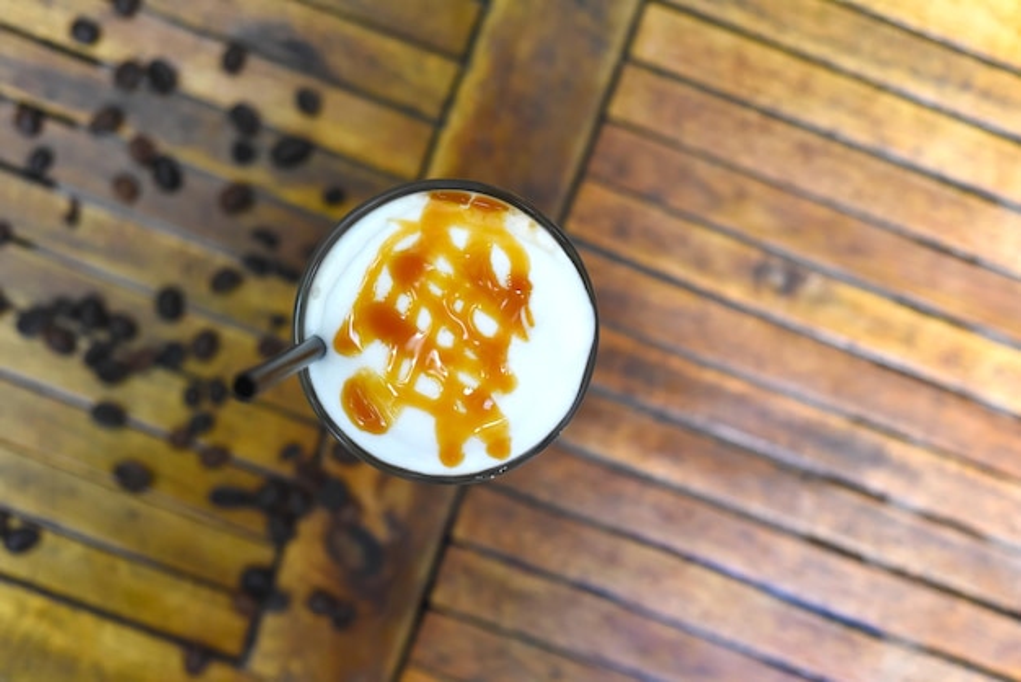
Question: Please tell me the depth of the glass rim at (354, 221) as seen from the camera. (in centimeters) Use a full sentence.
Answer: In camera coordinates, the glass rim at (354, 221) has a depth of 33.3 cm.

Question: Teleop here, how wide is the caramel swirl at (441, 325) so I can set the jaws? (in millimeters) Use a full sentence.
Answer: The real width of the caramel swirl at (441, 325) is roughly 46 mm.

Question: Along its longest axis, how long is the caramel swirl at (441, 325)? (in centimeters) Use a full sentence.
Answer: The estimate for the length of the caramel swirl at (441, 325) is 6.9 cm.

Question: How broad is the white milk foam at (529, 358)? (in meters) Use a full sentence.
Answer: The physical width of the white milk foam at (529, 358) comes out to 0.076 m.

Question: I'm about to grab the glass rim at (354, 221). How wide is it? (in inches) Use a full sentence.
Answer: A grasp on the glass rim at (354, 221) requires a jaw opening of about 3.2 in.

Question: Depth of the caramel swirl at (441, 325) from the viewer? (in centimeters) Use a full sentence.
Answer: From the viewpoint of this photo, the caramel swirl at (441, 325) is 31.5 cm away.

